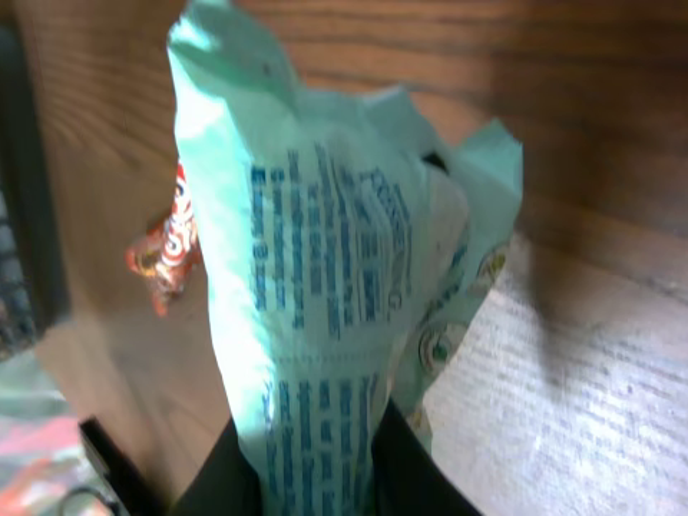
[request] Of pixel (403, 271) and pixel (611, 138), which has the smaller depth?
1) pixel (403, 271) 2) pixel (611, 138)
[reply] 1
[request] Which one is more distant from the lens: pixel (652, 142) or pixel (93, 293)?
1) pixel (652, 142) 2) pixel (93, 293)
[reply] 2
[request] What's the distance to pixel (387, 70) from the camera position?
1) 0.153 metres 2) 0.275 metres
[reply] 1
